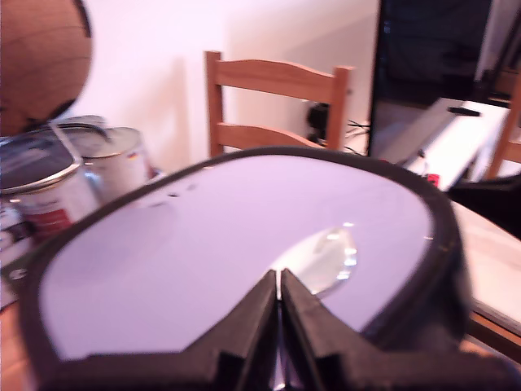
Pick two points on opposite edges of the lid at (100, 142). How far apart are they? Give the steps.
Physical span ≈ 10.4 cm
Edge pixels: (71, 142), (140, 142)
Apparent span = 140 - 71 = 69 px
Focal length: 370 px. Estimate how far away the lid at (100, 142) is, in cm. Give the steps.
Distance = focal length * physical span / apparent span = 370 * 10.4 / 69 = 55.8 cm
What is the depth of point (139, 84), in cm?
71.8
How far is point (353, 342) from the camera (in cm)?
8.2
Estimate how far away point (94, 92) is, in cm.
66.0
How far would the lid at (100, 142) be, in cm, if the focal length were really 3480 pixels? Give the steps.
Distance = focal length * physical span / apparent span = 3480 * 10.4 / 69 = 524.5 cm
